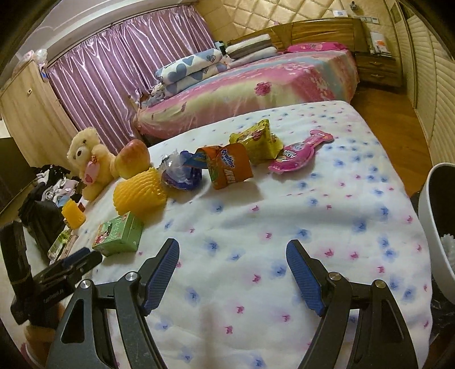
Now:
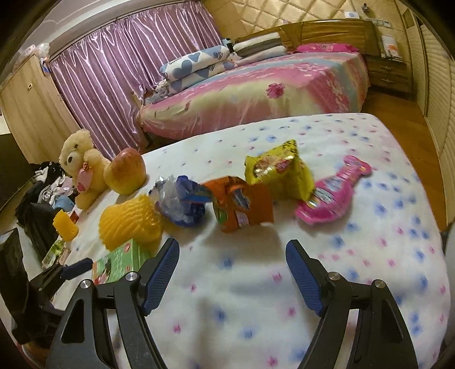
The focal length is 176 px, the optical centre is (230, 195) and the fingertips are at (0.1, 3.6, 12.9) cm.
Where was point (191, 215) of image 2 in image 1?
[191, 179]
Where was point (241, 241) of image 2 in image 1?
[229, 192]
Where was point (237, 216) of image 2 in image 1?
[225, 174]
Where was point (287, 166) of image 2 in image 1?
[260, 135]
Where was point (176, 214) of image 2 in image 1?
[180, 178]
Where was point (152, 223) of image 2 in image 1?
[158, 192]
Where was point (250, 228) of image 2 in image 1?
[236, 183]
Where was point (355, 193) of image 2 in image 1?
[317, 153]
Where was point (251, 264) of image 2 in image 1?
[237, 205]
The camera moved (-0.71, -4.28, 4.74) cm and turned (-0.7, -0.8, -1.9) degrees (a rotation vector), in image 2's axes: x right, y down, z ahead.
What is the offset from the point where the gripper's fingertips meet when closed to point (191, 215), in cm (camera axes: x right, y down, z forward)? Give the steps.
Match in image 1: (191, 179)
Lens distortion: small
Corrected for the turn = (191, 179) rotated by (0.7, 0.8, 1.9) degrees = (194, 176)
Disparity in y = 176 - 215 = -39 px
Pixels from centre = 176 - 195 = -19 px
Depth = (focal length * move down - pixels from centre * move ahead) / disparity = (176 * (-4.28) - (-19) * 4.74) / (-39) = (-753.28 - (-90.06)) / (-39) = -663.22 / (-39) = 17.0 cm
Right of the camera = (x - centre x) * depth / focal length = (191 - 230) * 17.0 / 176 = -3.8 cm
Down from the camera = (y - centre y) * depth / focal length = (215 - 195) * 17.0 / 176 = 1.9 cm
From the fingertips = (right, down, depth) - fingertips = (-3.8, 1.9, 17.0) - (0.1, 3.6, 12.9) = (-3.9, -1.7, 4.1) cm
Between the fingers? no
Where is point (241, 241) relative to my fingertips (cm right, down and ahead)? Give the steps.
Match in image 1: (229, 192)
Lens distortion: small
Corrected for the turn = (229, 192) rotated by (0.7, 0.8, 1.9) degrees = (232, 190)
Disparity in y = 190 - 241 = -51 px
Pixels from centre = 190 - 195 = -5 px
Depth = (focal length * move down - pixels from centre * move ahead) / disparity = (176 * (-4.28) - (-5) * 4.74) / (-51) = (-753.28 - (-23.7)) / (-51) = -729.58 / (-51) = 14.3 cm
Right of the camera ~ 0.9 cm
Down from the camera ~ 3.9 cm
From the fingertips = (right, down, depth) - fingertips = (0.9, 3.9, 14.3) - (0.1, 3.6, 12.9) = (0.8, 0.3, 1.4) cm
Between the fingers? maybe
